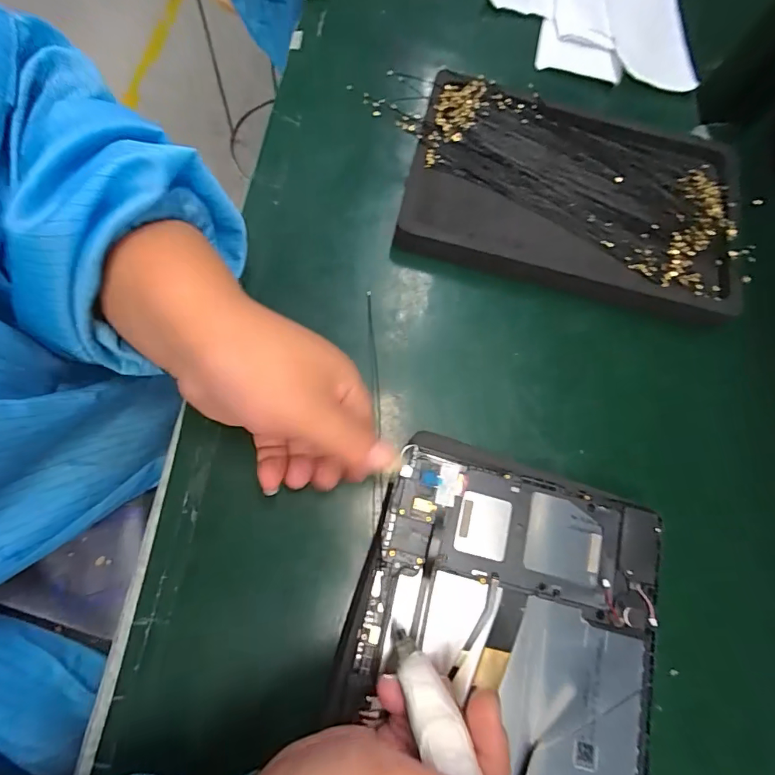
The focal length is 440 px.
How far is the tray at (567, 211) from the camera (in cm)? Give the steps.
Opposite edges: (412, 156), (734, 238)
True size ~ 23.4 cm
Size in pixels = sqrt((734 - 412)**2 + (238 - 156)**2) = 332 px
Depth = focal length * true size / size in pixels = 440 * 23.4 / 332 = 31.0 cm
